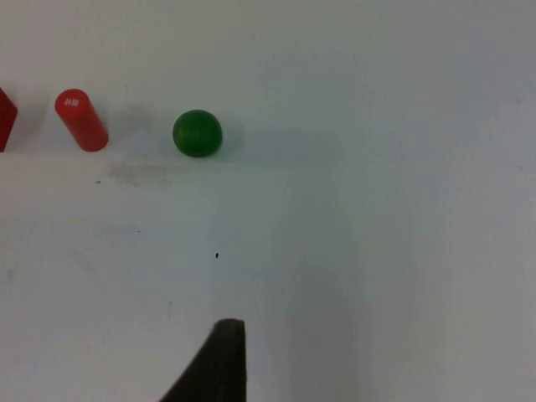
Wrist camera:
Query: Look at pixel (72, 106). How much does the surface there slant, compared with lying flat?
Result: Approximately 6°
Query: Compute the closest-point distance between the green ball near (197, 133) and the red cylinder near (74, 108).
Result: Approximately 6.4 cm
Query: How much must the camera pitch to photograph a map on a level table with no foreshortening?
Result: Approximately 25°
